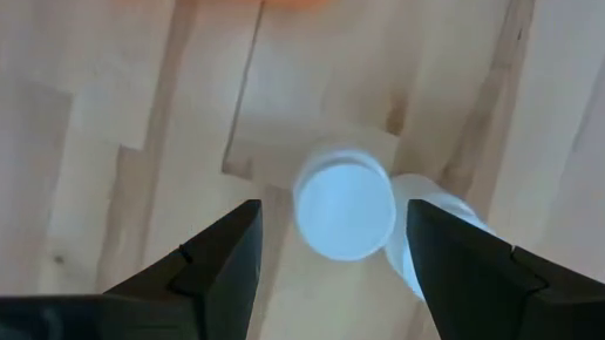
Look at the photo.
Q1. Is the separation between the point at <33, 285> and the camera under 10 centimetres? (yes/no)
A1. no

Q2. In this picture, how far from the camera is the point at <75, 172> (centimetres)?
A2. 21.3

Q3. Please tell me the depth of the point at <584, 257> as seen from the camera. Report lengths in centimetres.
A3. 21.0

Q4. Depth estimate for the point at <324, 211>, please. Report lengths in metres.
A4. 0.139

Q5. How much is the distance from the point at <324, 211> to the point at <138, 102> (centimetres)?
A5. 12.7

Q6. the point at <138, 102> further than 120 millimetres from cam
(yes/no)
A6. yes

